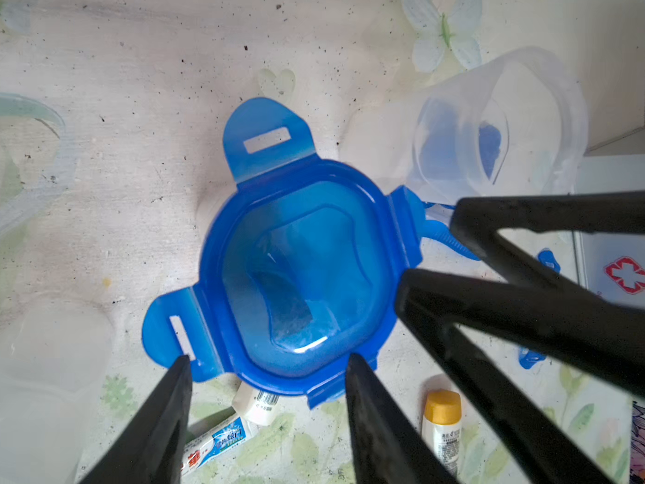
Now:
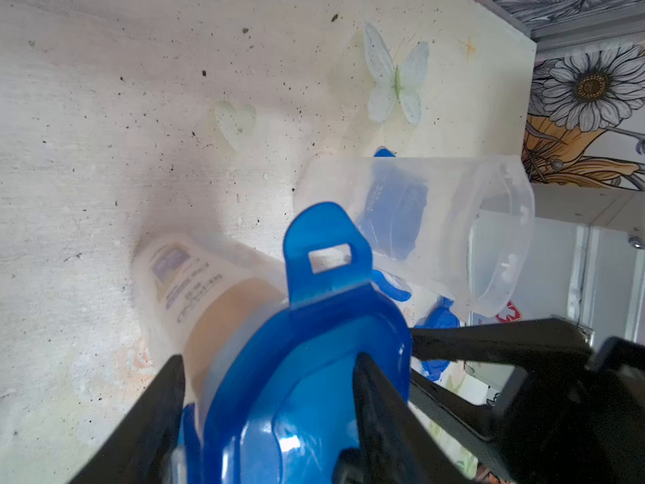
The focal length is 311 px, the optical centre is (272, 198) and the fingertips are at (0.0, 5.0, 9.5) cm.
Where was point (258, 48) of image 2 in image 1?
[292, 19]
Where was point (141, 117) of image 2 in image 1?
[199, 89]
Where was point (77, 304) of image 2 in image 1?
[162, 237]
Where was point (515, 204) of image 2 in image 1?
[567, 108]
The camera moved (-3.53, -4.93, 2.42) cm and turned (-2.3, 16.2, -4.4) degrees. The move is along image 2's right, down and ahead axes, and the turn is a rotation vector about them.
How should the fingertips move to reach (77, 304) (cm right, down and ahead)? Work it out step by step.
Match in image 1: (162, 237)
Lens distortion: small
With the camera's turn undone = (162, 237) rotated by (2.3, -16.2, 4.4) degrees = (47, 216)
Shift in y = 216 - 304 = -88 px
Pixels from centre = 216 - 198 = 18 px
Depth = (focal length × move down - pixels from centre × move ahead) / shift = (311 × (-4.93) - 18 × 2.42) / (-88) = (-1533.23 - 43.56) / (-88) = -1576.79 / (-88) = 17.9 cm
Right of the camera ≈ -11.2 cm
Down from the camera ≈ 5.7 cm
Offset = (right, down, depth) - fingertips = (-11.2, 5.7, 17.9) - (0.0, 5.0, 9.5) = (-11.2, 0.7, 8.4) cm
Is that point where the fingertips would close? no
